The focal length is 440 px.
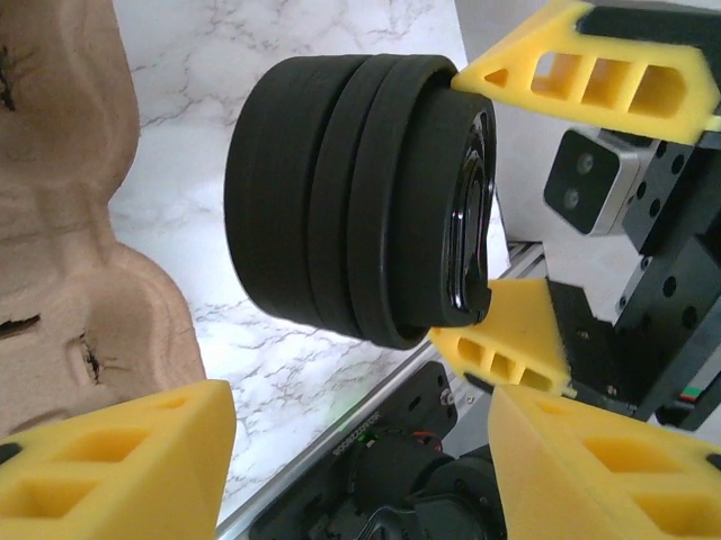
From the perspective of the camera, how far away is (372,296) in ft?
0.364

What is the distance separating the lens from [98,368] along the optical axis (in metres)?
0.176

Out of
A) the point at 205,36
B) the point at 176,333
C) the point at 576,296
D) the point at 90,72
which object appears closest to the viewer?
the point at 90,72

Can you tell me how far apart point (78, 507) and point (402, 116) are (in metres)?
0.094

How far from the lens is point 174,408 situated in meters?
0.077

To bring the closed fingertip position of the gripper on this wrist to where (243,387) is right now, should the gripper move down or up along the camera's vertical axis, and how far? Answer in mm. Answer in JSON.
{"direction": "down", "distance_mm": 42}

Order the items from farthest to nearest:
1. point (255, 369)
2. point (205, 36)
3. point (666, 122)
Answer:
point (255, 369), point (205, 36), point (666, 122)

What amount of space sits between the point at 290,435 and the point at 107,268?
0.610 feet

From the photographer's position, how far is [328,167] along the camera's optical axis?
11.0 centimetres

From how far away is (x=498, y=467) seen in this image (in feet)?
0.294

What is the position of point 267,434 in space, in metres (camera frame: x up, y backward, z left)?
(-0.106, -0.279, 0.058)

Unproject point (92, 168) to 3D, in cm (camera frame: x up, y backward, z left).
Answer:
(3.3, -14.3, 8.7)

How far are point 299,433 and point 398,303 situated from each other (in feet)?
0.699

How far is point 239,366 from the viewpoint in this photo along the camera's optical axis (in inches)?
10.39

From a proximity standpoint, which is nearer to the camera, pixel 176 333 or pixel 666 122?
pixel 666 122

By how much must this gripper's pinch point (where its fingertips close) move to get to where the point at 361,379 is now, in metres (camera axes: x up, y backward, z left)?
(-0.053, -0.235, -0.001)

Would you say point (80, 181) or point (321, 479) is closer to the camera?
point (80, 181)

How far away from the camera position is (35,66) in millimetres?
143

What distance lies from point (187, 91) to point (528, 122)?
343 mm

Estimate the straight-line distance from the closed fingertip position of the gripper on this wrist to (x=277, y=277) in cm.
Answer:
4.7

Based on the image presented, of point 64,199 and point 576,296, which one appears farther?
point 576,296

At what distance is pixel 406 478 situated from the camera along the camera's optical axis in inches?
11.07

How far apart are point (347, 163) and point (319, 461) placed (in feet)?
0.846

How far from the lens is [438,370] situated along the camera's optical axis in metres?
0.380

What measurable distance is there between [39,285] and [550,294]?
18.4cm

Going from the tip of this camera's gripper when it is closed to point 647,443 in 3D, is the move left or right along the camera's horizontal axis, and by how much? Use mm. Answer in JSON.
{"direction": "right", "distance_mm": 43}

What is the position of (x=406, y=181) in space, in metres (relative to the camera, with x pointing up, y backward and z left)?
(0.021, -0.106, -0.011)
